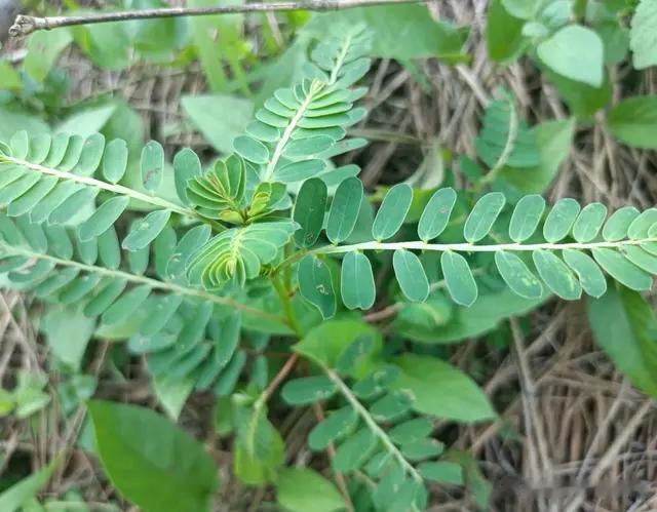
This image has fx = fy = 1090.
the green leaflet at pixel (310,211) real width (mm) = 6
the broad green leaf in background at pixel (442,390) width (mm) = 13
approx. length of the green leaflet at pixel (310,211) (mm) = 14
